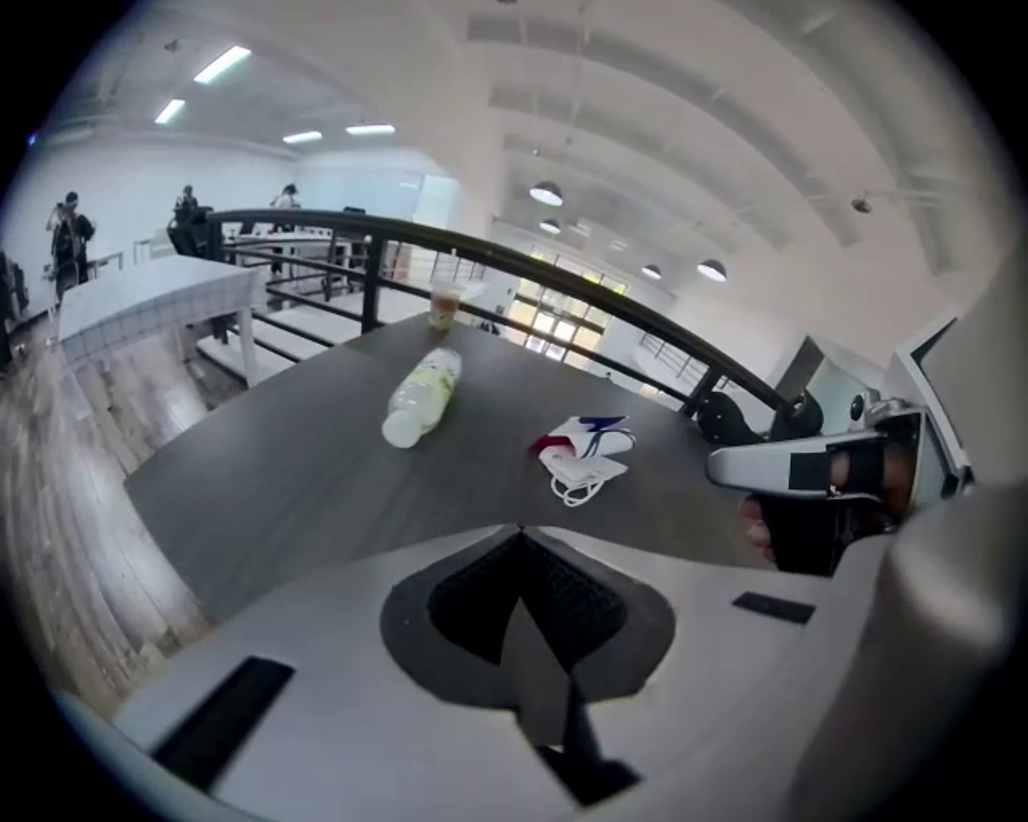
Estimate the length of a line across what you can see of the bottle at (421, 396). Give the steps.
Physical span ≈ 6.4 cm
Endpoints: (402, 382), (443, 413)
Span in pixels = √((443 - 402)² + (413 - 382)²) = 51 px
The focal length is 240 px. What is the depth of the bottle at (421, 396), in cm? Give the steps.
Distance from the camera = focal length · physical span / span in pixels = 240 · 6.4 / 51 = 30.1 cm
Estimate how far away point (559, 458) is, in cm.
32.8
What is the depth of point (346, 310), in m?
0.887
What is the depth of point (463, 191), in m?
3.865
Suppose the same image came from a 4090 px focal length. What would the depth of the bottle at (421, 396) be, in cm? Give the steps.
Distance from the camera = focal length · physical span / span in pixels = 4090 · 6.4 / 51 = 513.3 cm
